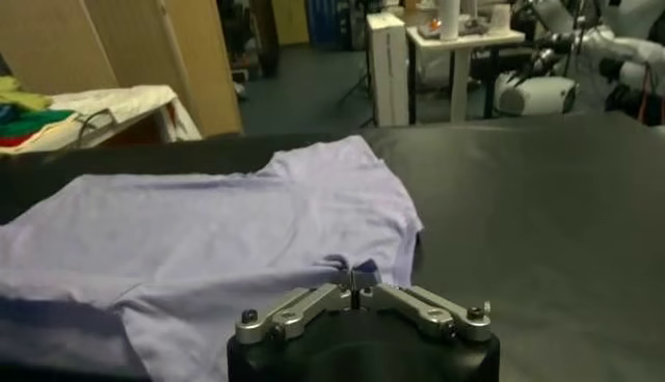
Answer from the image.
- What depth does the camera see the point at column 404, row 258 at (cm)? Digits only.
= 30.6
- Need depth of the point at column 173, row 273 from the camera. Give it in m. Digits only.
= 0.336
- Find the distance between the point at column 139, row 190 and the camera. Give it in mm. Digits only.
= 516
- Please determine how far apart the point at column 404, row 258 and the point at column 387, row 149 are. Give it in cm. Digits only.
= 26.8
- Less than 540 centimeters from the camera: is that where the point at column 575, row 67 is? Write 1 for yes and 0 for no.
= 1
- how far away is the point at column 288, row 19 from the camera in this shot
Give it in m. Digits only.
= 7.270
